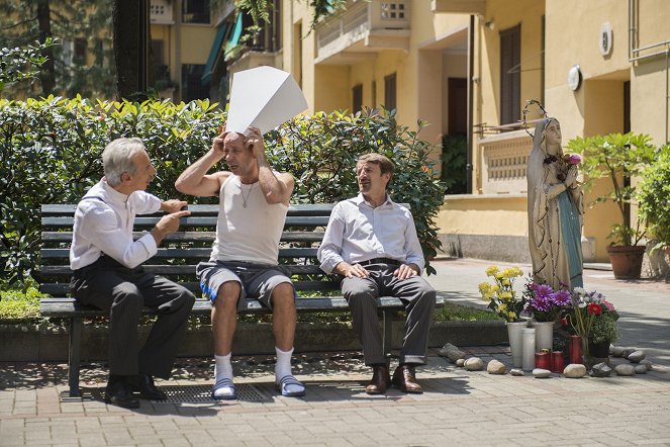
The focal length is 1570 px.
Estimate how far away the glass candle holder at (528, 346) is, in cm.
1079.1
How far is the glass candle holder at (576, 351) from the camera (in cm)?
1086.7
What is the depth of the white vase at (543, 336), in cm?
1084.6
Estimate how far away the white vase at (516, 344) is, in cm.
1087.3
